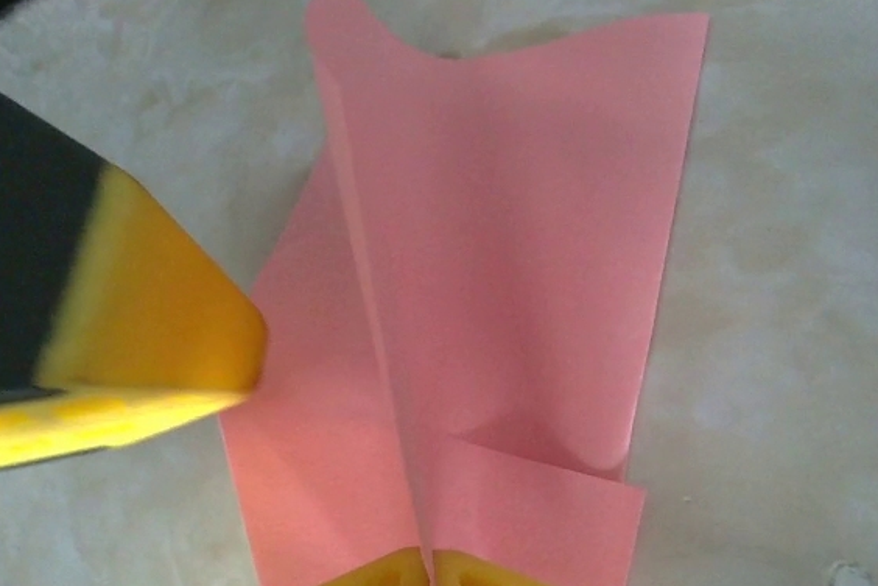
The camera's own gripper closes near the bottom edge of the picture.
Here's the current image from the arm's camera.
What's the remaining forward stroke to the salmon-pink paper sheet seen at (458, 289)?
In the pointing direction, the distance still to close between the jaws and the salmon-pink paper sheet seen at (458, 289) is 0.052 metres.

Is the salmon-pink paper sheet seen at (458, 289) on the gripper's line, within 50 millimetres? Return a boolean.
True

